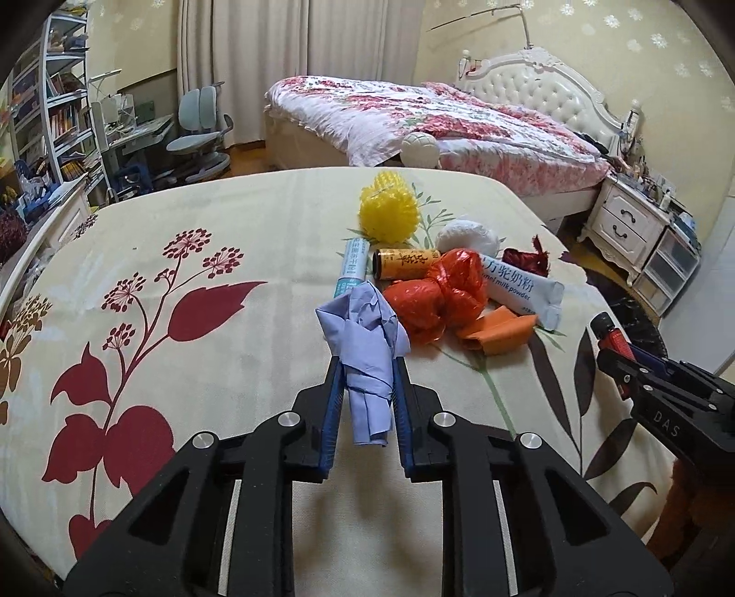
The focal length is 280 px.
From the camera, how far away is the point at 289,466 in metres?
0.062

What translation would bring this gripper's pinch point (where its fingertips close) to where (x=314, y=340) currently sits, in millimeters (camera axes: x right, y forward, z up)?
(-35, 50, 7)

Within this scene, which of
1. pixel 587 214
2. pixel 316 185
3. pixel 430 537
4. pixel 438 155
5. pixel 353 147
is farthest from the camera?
pixel 587 214

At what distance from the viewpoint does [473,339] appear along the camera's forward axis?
0.170m

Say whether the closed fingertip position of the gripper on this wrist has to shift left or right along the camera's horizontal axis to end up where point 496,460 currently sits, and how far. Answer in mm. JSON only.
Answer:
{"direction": "right", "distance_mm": 35}

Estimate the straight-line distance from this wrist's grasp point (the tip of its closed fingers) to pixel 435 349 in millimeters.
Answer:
68

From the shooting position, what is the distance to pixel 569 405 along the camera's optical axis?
0.152 metres

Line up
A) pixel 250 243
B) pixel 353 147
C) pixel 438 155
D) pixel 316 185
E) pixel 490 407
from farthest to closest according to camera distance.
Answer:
pixel 353 147 → pixel 438 155 → pixel 316 185 → pixel 250 243 → pixel 490 407

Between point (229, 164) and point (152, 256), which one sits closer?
point (152, 256)

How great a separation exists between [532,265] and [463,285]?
104 mm

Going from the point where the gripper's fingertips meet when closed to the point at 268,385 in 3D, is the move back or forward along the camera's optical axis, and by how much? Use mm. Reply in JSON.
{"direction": "forward", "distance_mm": 24}

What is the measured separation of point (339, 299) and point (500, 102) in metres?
2.865

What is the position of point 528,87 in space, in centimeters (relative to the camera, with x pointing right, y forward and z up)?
(139.1, 166.2, 182.6)

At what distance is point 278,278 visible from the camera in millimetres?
218

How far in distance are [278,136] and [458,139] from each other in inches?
58.51

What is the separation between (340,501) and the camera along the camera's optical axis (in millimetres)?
113

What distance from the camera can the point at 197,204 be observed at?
0.311 meters

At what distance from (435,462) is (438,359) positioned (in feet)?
0.381

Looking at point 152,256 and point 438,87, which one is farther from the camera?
point 438,87

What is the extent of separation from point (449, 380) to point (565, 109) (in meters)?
2.547

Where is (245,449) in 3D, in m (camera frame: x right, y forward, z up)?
(-0.035, 0.067, -0.043)

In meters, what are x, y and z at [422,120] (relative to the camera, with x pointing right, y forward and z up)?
(0.151, 0.678, 0.495)

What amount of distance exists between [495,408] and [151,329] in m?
0.251

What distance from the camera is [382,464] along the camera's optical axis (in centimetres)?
12.8

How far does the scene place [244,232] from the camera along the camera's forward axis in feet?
0.867

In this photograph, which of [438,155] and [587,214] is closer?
[438,155]

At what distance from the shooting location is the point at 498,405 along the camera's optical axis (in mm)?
154
